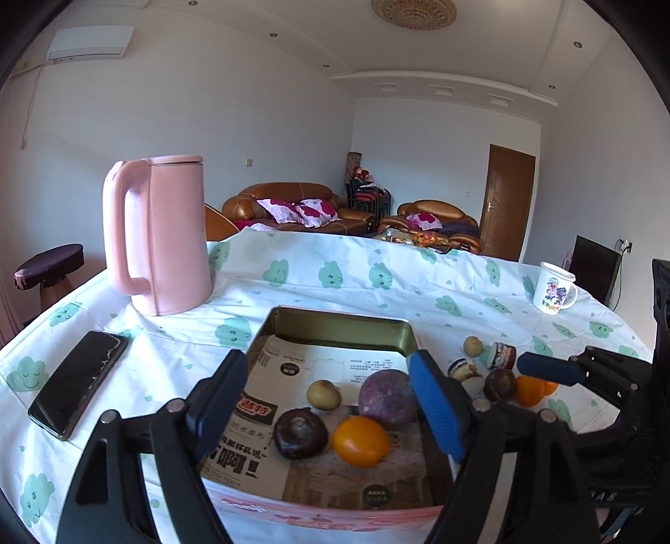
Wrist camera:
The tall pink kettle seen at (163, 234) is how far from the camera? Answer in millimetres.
273 millimetres.

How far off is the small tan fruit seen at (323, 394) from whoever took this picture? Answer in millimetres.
192 millimetres.

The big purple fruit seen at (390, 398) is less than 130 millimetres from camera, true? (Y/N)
N.

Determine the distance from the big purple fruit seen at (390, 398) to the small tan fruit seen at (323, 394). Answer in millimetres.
54 millimetres.

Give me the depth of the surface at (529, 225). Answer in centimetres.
330.1 centimetres.

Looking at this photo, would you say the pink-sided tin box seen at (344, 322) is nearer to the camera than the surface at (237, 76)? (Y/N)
Y.

